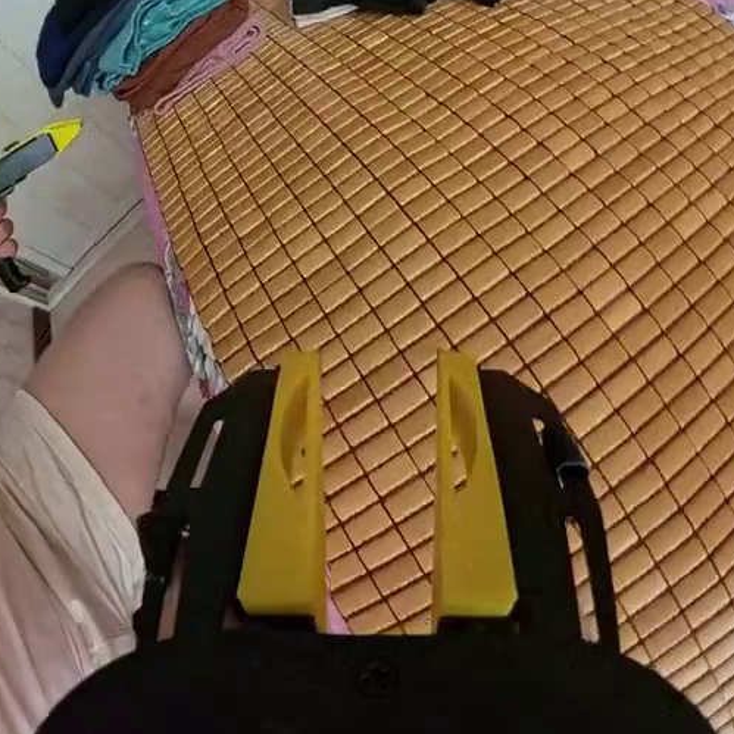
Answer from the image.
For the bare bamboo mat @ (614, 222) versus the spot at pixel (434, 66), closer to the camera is the bare bamboo mat @ (614, 222).
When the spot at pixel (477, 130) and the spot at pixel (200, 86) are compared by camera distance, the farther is the spot at pixel (200, 86).
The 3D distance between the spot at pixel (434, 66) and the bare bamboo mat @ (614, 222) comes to 27 centimetres.
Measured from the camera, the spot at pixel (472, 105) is 36 centimetres away.
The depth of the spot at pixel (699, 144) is 29 centimetres.
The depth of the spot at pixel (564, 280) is 30 centimetres.
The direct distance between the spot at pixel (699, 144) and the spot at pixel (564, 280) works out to 22 centimetres.
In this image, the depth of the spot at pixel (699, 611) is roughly 21 centimetres.
